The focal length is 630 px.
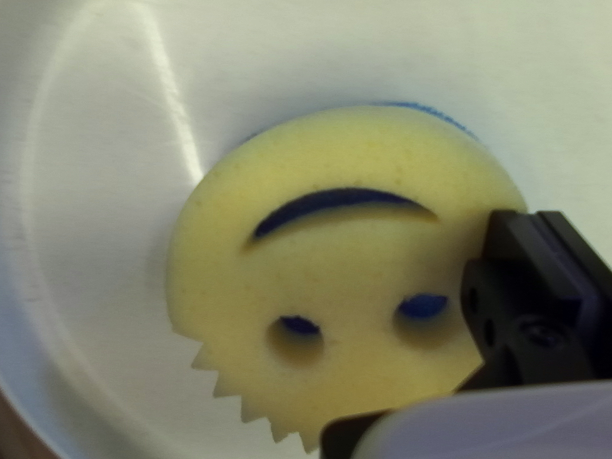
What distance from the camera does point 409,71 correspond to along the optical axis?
0.188 meters

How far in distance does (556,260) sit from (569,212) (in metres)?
0.081

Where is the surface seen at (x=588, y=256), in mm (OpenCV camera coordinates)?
(58, 6, 133)

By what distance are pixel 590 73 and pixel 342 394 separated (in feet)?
0.383

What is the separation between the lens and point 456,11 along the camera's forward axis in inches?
7.17

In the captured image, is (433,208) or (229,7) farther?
(229,7)

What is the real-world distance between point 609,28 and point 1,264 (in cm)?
20.0

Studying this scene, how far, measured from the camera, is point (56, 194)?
20.3 cm

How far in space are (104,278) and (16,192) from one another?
40 mm

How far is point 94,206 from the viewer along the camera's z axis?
8.07 inches

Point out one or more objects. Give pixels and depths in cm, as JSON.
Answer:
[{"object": "plate", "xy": [80, 176], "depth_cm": 20.1}, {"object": "yellow smiley sponge", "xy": [363, 254], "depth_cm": 16.2}]

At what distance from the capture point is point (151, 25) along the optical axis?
0.184m

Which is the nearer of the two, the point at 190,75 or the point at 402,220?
the point at 402,220

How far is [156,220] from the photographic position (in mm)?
206

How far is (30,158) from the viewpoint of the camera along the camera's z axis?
0.650 ft

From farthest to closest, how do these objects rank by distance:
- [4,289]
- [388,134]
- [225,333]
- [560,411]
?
[4,289]
[225,333]
[388,134]
[560,411]

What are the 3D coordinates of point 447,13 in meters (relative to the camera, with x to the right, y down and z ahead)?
(0.040, -0.061, 0.183)

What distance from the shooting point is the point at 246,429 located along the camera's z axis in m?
0.237
